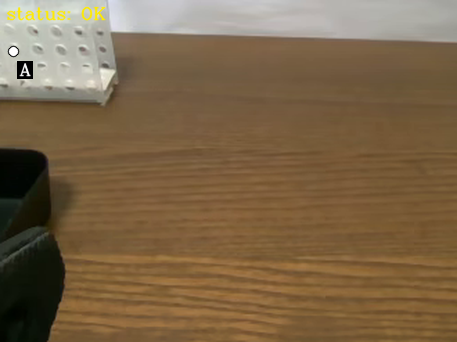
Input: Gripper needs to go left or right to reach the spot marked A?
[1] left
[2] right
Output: 1
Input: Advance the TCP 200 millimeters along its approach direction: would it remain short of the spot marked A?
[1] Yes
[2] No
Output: 1
